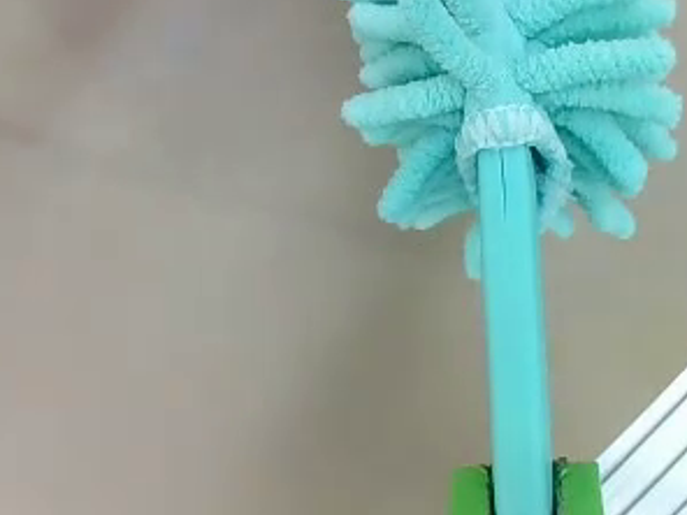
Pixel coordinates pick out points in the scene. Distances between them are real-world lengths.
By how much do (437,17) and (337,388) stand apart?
289mm

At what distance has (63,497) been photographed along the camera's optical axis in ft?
1.343

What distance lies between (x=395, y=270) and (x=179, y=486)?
0.153 m

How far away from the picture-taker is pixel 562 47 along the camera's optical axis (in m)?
0.136

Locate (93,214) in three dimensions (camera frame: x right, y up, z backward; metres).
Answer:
(-0.122, 0.021, -0.400)

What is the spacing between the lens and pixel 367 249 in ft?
1.311

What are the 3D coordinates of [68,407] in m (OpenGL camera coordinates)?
(-0.140, -0.074, -0.406)

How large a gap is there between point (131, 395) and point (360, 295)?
12.4cm

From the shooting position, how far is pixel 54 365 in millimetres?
405

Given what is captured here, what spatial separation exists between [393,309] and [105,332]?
5.58 inches

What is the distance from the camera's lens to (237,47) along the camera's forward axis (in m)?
0.394

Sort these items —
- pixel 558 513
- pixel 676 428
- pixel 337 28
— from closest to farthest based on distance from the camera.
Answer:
pixel 558 513 < pixel 337 28 < pixel 676 428

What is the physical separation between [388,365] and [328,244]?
0.065 meters

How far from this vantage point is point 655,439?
1.801ft

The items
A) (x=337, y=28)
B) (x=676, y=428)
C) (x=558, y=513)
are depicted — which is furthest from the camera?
(x=676, y=428)

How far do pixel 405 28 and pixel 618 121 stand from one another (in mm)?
41

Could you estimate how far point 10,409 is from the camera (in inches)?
16.02

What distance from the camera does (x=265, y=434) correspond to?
40.6 cm

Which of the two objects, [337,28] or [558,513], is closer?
[558,513]

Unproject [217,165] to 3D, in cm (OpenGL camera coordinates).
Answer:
(-6.1, 4.3, -39.8)

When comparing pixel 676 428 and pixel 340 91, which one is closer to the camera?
pixel 340 91

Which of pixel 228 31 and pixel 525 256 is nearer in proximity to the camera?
pixel 525 256

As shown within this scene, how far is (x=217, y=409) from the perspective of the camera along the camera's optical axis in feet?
1.330
